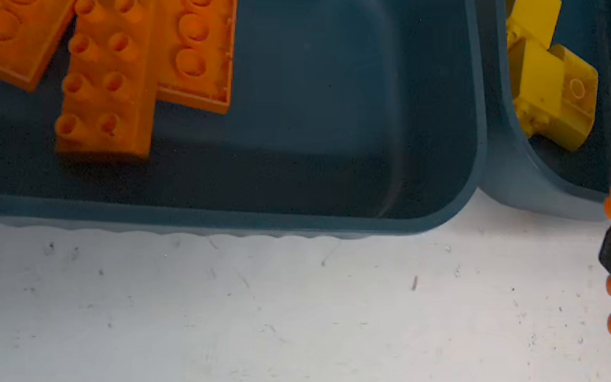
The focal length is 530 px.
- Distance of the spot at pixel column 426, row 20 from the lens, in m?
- 0.285m
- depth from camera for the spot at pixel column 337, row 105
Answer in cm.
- 29.2cm
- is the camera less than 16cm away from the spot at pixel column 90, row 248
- Nope
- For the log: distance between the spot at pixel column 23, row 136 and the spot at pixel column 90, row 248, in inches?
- 1.8in
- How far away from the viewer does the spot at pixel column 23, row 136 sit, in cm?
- 24.7cm
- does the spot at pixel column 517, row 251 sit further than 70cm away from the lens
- Nope
